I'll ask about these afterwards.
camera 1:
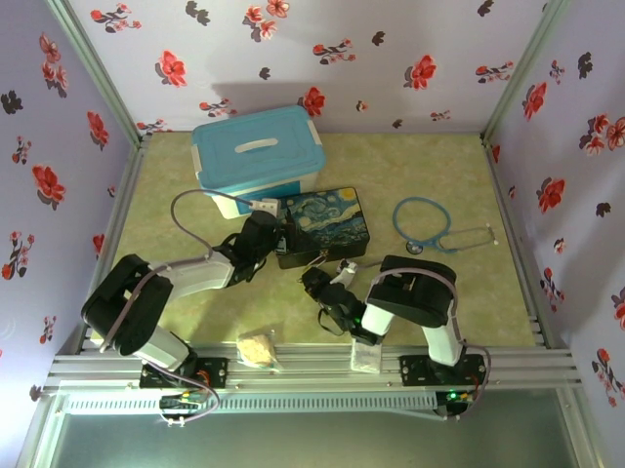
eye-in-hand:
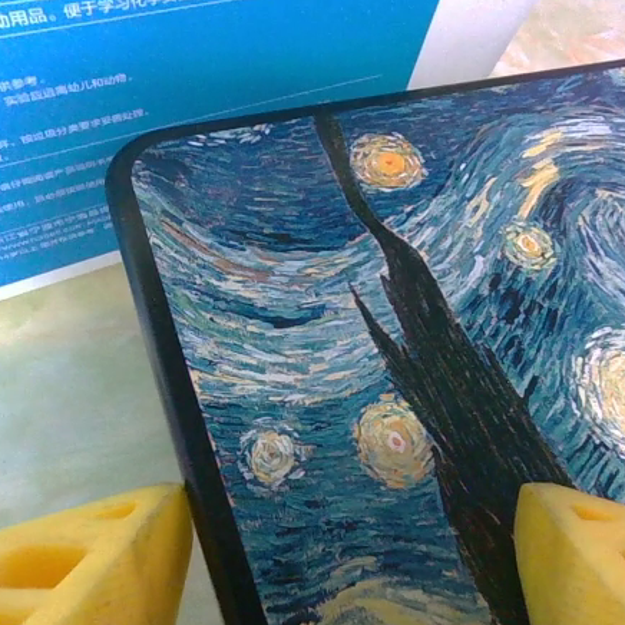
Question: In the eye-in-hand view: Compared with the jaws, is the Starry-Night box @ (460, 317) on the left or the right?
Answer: right

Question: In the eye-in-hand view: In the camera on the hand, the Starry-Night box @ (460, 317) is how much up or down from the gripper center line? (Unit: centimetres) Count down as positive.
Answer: -1.6

